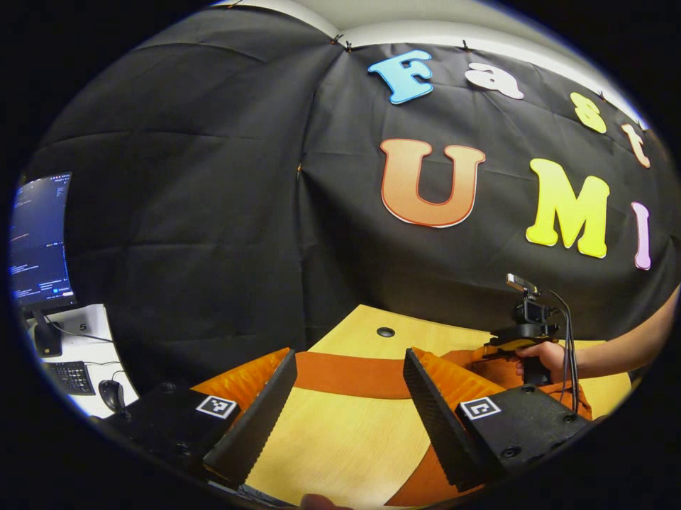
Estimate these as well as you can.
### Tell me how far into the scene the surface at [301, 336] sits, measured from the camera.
30.3 inches

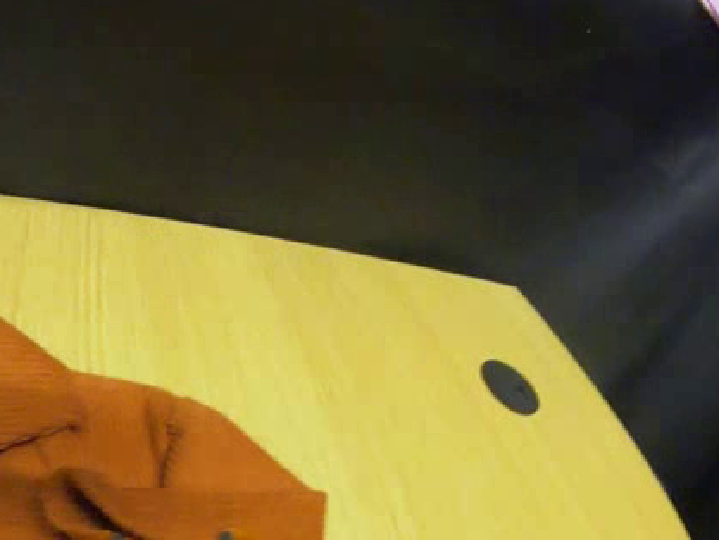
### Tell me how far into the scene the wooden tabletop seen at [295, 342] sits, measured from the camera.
11.8 inches

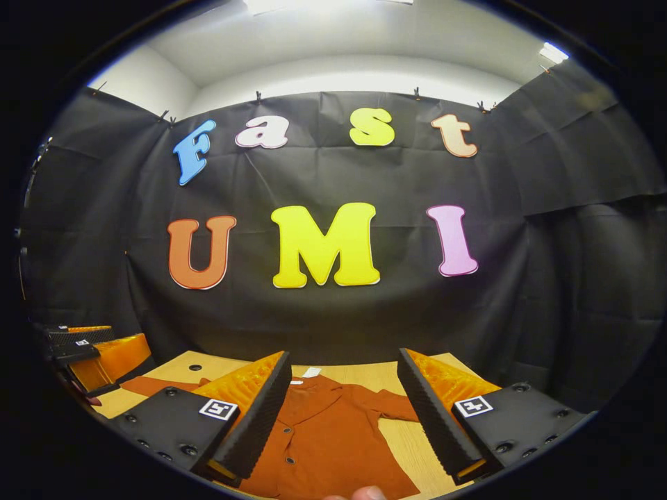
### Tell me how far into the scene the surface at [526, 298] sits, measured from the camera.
29.1 inches

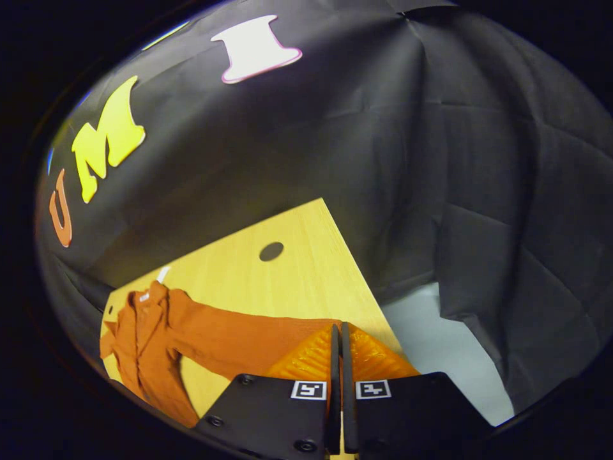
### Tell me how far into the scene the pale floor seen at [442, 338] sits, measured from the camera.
24.6 inches

